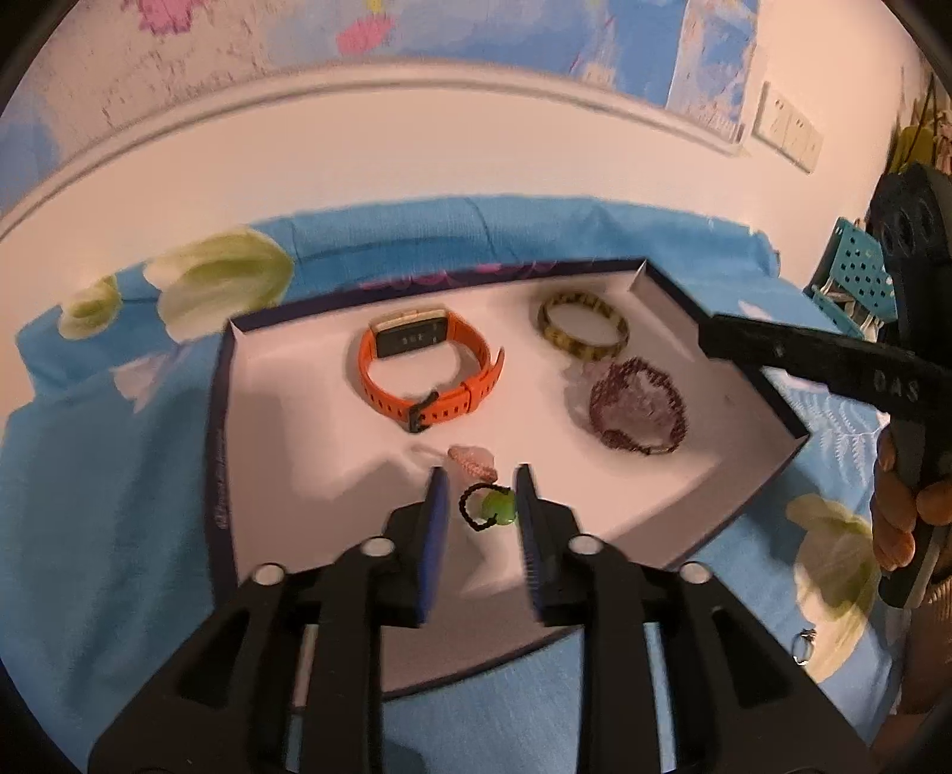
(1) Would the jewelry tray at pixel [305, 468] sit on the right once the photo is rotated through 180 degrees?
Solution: Yes
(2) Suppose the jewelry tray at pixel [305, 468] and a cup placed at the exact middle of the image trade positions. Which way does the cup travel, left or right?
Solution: Left
